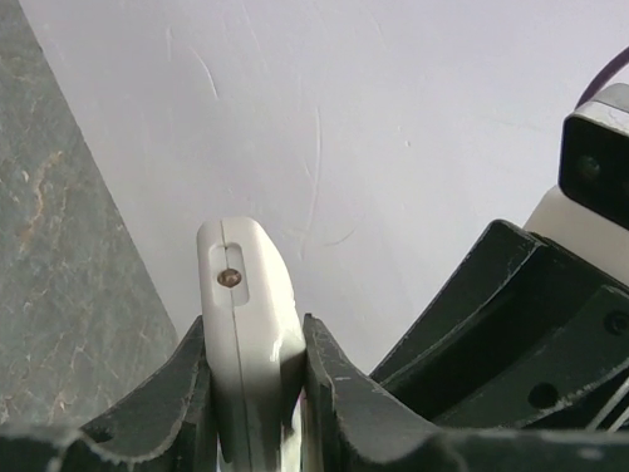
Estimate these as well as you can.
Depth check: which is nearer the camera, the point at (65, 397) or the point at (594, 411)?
The point at (594, 411)
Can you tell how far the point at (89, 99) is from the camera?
64.9 centimetres
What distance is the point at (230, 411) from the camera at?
10.7 centimetres
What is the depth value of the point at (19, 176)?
44.6 centimetres
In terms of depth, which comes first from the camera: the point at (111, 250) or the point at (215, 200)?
The point at (111, 250)
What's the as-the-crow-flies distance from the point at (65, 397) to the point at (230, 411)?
33.7 centimetres
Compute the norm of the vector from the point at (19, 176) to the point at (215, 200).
27.4 centimetres
